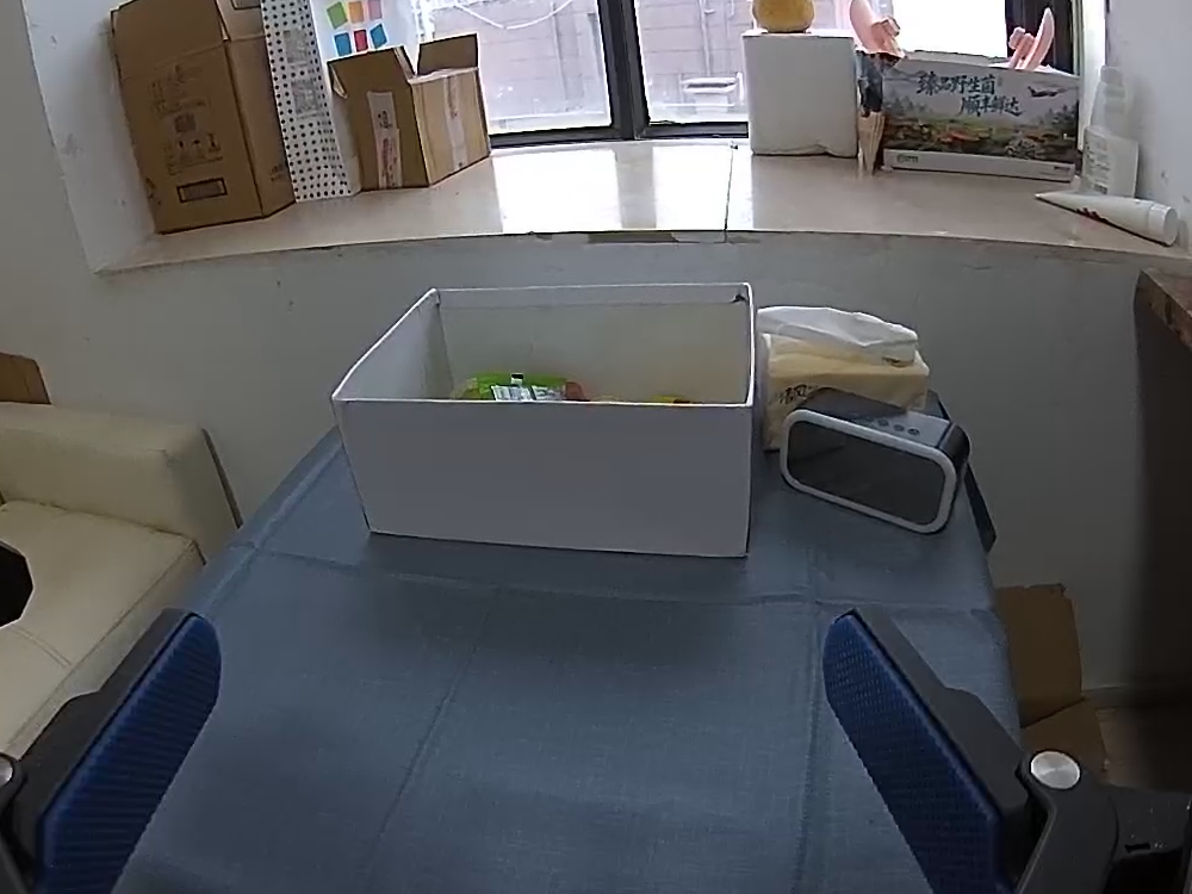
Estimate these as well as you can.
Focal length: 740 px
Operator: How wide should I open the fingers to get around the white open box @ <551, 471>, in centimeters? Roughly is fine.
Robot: It's about 28 centimeters across.
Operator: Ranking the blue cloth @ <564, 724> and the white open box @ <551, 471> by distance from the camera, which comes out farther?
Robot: I think the white open box.
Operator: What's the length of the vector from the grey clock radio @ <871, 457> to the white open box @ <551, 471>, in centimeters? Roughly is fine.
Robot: Roughly 22 centimeters.
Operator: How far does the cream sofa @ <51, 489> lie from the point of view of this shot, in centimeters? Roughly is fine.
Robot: It's about 112 centimeters away.
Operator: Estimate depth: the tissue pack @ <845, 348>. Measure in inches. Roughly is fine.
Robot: That's 20 inches.
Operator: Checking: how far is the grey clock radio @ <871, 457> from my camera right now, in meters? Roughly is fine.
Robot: Roughly 0.46 meters.
